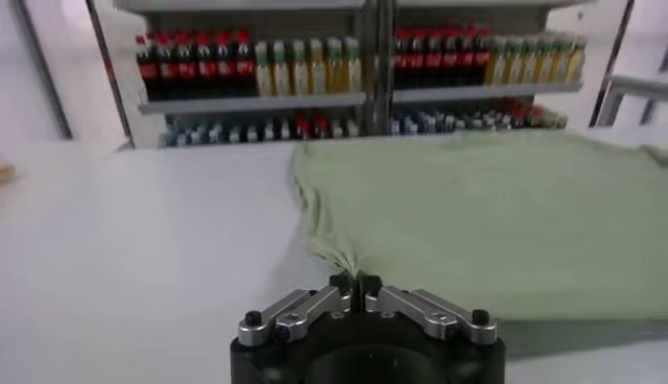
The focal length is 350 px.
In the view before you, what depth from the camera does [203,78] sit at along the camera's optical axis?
52.14 inches

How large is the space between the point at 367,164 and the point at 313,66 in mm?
950

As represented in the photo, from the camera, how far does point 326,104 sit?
1.396m

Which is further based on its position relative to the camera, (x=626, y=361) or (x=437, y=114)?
(x=437, y=114)

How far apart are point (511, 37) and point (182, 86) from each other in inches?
53.53

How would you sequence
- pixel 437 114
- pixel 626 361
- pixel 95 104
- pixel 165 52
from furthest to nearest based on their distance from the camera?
pixel 95 104 > pixel 437 114 > pixel 165 52 > pixel 626 361

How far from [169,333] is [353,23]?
1593 mm

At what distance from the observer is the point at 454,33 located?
1.395 m

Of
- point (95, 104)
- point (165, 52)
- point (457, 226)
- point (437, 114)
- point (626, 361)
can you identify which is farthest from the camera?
point (95, 104)

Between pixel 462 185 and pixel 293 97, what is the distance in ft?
3.375

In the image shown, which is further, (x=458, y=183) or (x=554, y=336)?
(x=458, y=183)

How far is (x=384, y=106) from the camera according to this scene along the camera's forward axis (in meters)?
1.346

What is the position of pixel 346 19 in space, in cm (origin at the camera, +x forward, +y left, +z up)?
(155.6, -5.4, 80.9)

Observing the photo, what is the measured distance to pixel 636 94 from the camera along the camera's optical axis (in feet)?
4.149

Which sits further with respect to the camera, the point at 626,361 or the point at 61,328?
the point at 61,328

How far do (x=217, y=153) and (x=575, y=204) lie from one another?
534 millimetres

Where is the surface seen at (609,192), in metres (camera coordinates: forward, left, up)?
(0.444, -0.358, 0.007)

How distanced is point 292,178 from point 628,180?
1.544 feet

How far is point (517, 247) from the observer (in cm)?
33.9

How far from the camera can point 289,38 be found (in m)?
1.563

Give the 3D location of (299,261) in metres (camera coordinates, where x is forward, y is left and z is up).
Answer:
(0.337, 0.034, -0.062)

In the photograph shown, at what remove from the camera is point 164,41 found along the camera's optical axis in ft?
4.193

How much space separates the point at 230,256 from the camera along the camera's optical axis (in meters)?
0.346
